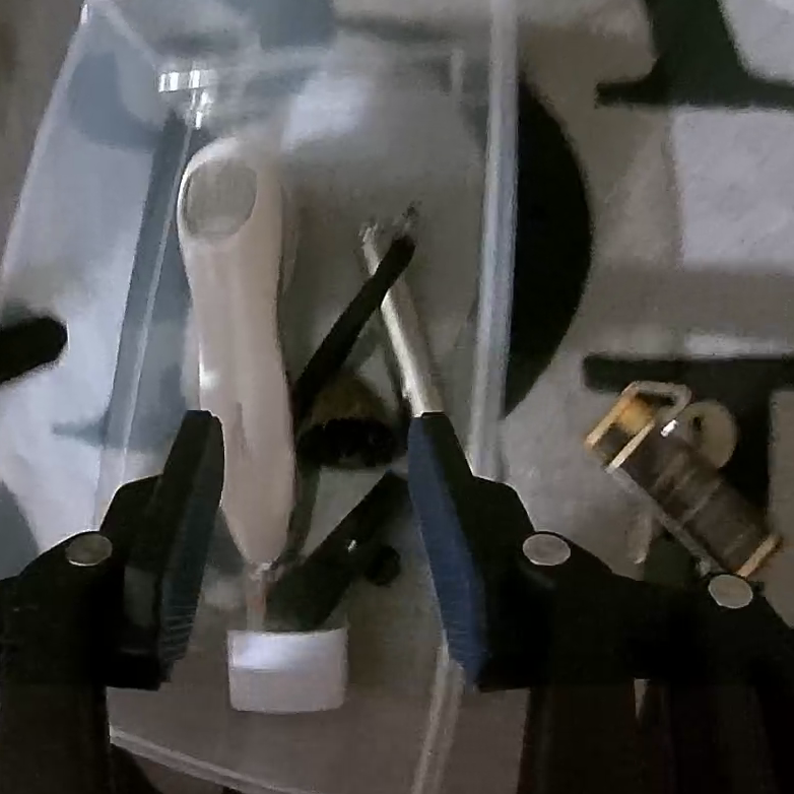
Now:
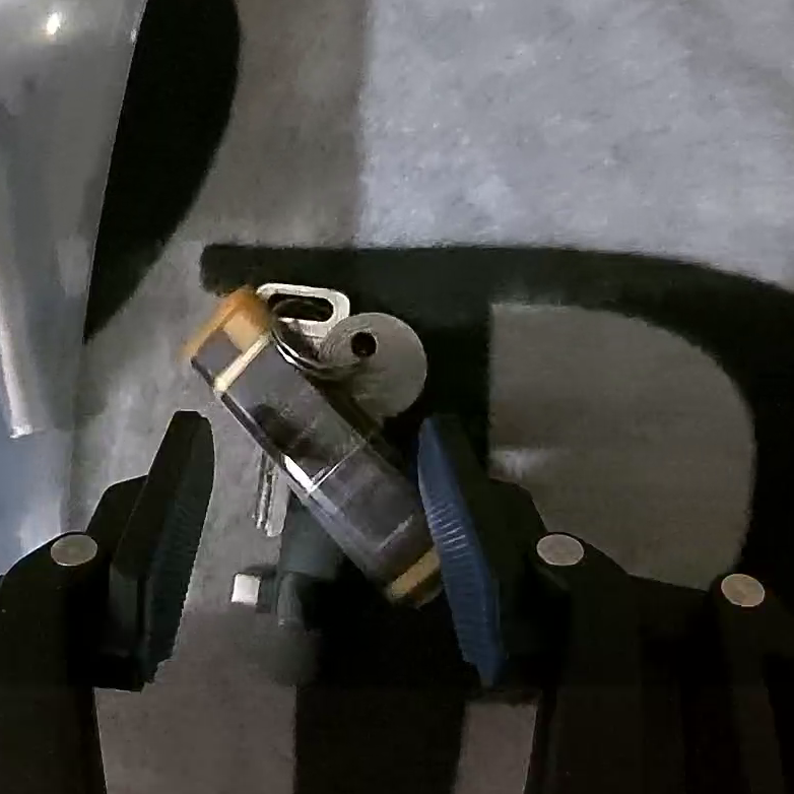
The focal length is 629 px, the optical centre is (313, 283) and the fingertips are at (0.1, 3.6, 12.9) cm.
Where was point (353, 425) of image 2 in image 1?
[708, 477]
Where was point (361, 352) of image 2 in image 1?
[697, 429]
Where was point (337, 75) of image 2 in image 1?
[664, 230]
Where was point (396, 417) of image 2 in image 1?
[722, 470]
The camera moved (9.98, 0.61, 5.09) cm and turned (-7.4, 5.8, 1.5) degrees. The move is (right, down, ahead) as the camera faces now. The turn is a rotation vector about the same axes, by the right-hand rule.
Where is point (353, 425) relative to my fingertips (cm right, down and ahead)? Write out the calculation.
In image 1: (708, 477)
Lens distortion: too large to triangulate
Estimated depth ≈ 13.0 cm
Right of the camera = (x - centre x) · depth / focal length = (353 - 313) · 13.0 / 629 = 0.8 cm
Down from the camera = (y - centre y) · depth / focal length = (425 - 283) · 13.0 / 629 = 2.9 cm
From the fingertips = (right, down, depth) - fingertips = (0.8, 2.9, 13.0) - (0.1, 3.6, 12.9) = (0.7, -0.7, 0.1) cm
Between the fingers? yes
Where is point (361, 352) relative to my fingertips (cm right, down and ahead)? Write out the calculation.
In image 1: (697, 429)
Lens distortion: too large to triangulate
Estimated depth ≈ 14.6 cm
Right of the camera = (x - centre x) · depth / focal length = (361 - 313) · 14.6 / 629 = 1.1 cm
Down from the camera = (y - centre y) · depth / focal length = (352 - 283) · 14.6 / 629 = 1.6 cm
From the fingertips = (right, down, depth) - fingertips = (1.1, 1.6, 14.6) - (0.1, 3.6, 12.9) = (1.0, -2.0, 1.7) cm
Between the fingers? no
